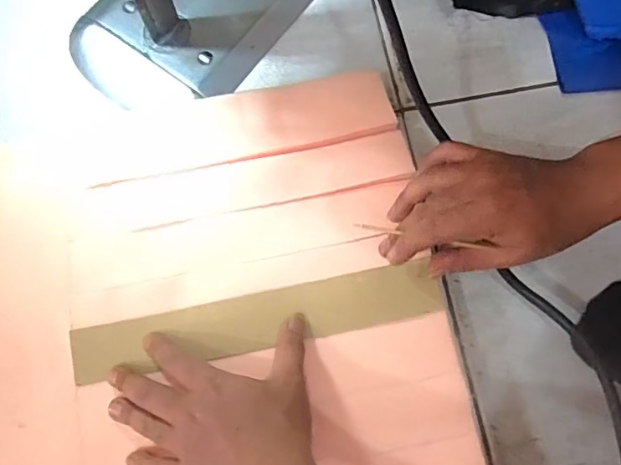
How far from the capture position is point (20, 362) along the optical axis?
0.39 m

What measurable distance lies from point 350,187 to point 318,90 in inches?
3.83

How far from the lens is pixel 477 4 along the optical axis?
511 millimetres

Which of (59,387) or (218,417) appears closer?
(218,417)

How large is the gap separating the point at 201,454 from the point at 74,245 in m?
0.20

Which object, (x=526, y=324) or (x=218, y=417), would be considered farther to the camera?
(x=526, y=324)

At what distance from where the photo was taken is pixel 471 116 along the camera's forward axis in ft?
1.60

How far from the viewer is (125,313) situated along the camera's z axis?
396 millimetres

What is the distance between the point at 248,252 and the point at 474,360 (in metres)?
0.22

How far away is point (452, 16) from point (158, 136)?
324 millimetres

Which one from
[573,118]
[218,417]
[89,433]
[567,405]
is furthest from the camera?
[573,118]

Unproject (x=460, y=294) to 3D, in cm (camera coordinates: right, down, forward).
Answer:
(13.4, 5.6, 43.6)

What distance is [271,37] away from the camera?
0.51 m

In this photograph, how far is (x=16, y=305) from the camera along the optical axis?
39.6cm

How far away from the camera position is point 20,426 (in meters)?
0.38

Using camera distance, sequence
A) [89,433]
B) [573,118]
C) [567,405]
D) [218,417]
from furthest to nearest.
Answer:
[573,118], [567,405], [89,433], [218,417]

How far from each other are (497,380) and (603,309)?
115 mm

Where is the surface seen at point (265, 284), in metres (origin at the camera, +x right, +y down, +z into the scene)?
(-0.037, 0.043, 0.401)

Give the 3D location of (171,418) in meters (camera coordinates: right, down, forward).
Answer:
(-0.097, 0.129, 0.340)

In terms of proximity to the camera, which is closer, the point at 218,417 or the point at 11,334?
the point at 218,417

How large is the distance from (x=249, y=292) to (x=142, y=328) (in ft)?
0.29

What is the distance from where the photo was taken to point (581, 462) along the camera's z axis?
40.5 cm

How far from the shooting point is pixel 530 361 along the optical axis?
1.393 feet
